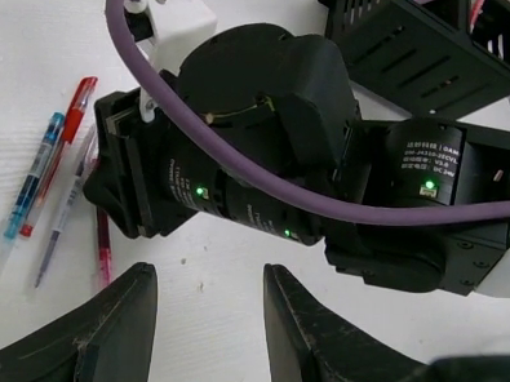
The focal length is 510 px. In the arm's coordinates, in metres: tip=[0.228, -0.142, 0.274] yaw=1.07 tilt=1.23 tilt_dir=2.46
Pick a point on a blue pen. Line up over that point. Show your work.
Blue pen: pixel (27, 194)
Spot straight below the gripper: (58, 333)
Offset right in the picture ≈ -0.034 m
Offset up in the picture ≈ 0.101 m
Picture right, in the arm's axes = (cos(yaw), sin(yaw)) = (cos(1.07), sin(1.07)) = (0.480, 0.877)
Picture up, in the arm's axes = (-sin(yaw), cos(yaw)) = (-0.877, 0.480)
Move = offset right × picture right + offset up × picture up = -0.034 × (0.480, 0.877) + 0.101 × (-0.877, 0.480) = (-0.105, 0.019) m
New position = tip + move = (0.228, -0.142) + (-0.105, 0.019) = (0.123, -0.123) m
Length of the move = √((-0.105)² + 0.019²) = 0.107 m
Lined up already (within 0.02 m)? 0.107 ≥ 0.02, so no
